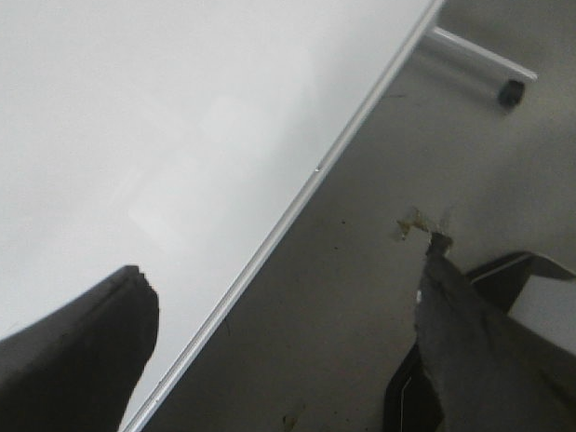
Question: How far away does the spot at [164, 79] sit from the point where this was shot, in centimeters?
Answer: approximately 33.9 cm

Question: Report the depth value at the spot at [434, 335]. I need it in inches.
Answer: approximately 4.2 in

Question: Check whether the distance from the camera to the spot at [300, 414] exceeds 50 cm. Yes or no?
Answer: yes

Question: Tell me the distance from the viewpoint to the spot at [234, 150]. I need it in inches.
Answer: approximately 15.9 in

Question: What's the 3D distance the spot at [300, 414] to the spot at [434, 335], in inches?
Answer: approximately 39.6 in

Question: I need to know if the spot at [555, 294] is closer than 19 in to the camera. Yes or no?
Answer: no

